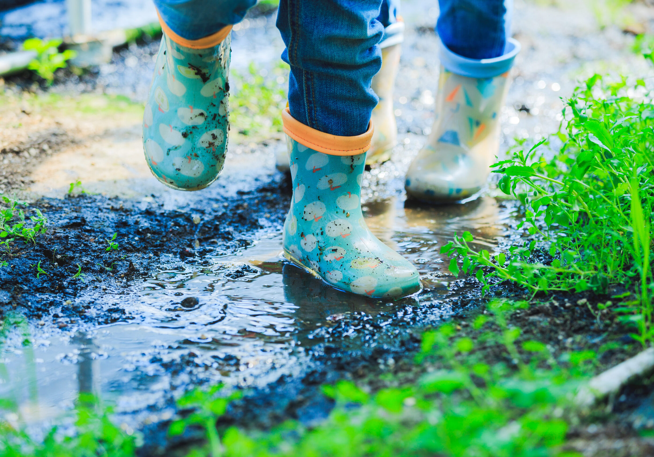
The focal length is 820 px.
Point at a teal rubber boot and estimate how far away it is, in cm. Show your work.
Pixel: (339, 227)
Edge pixels: (288, 137), (382, 297)
Span in the image = √((382 - 288)² + (297 - 137)²) = 186 px
Physical span ≈ 19.4 cm
Distance = focal length × physical span / span in the image = 820 × 19.4 / 186 = 85.5 cm
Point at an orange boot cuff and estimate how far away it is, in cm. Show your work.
Pixel: (325, 138)
Edge pixels: (284, 127), (369, 148)
Span in the image = √((369 - 284)² + (148 - 127)²) = 88 px
Physical span ≈ 8.9 cm
Distance = focal length × physical span / span in the image = 820 × 8.9 / 88 = 82.9 cm
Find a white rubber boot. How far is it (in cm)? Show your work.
Pixel: (462, 129)
Edge pixels: (435, 202), (509, 38)
Span in the image = √((509 - 435)² + (202 - 38)²) = 180 px
Physical span ≈ 23.1 cm
Distance = focal length × physical span / span in the image = 820 × 23.1 / 180 = 105.2 cm
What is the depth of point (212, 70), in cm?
84.5
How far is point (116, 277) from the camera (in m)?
0.85
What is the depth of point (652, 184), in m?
0.81
